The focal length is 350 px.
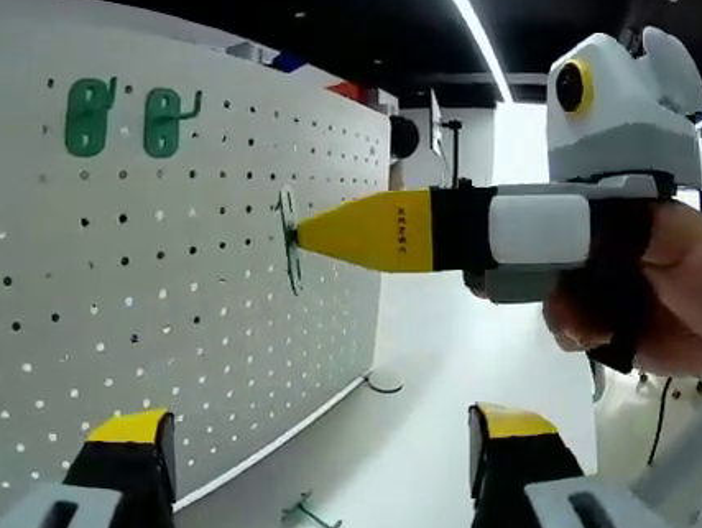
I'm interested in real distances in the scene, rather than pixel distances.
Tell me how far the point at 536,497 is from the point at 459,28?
4149 millimetres

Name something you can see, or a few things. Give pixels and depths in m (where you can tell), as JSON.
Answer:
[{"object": "white perforated mounting board", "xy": [35, 326], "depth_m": 0.129}, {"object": "green plastic-backed wire hook", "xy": [288, 240]}]

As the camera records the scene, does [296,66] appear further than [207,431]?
Yes

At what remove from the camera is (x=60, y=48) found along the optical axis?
108mm

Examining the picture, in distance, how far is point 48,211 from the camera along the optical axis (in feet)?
0.42

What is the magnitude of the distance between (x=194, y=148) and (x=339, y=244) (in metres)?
0.15

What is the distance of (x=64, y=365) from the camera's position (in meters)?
0.15

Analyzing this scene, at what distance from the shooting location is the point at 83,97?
13.0cm

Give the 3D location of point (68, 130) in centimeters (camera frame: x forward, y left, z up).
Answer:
(12.9, 14.8, 7.0)

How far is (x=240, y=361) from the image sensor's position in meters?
0.28

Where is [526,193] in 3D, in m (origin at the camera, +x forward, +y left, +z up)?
(0.094, -0.053, 0.021)

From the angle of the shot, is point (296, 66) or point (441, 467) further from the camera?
point (296, 66)

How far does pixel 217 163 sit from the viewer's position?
0.22m

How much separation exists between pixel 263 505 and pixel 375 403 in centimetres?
21.9

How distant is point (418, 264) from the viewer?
0.11 metres

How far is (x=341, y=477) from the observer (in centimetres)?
30.6

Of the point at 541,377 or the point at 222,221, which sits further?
the point at 541,377

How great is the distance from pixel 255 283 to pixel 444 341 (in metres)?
0.47
